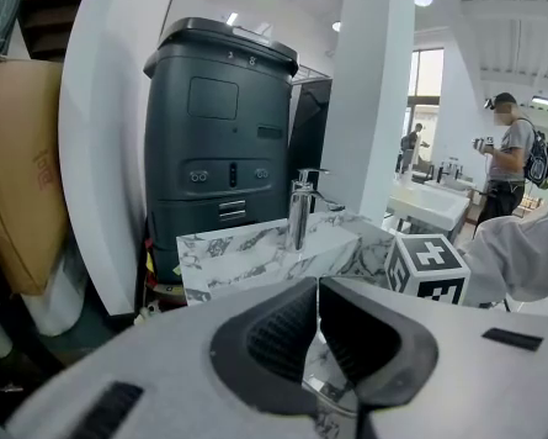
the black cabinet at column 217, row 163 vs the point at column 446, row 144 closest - The black cabinet at column 217, row 163.
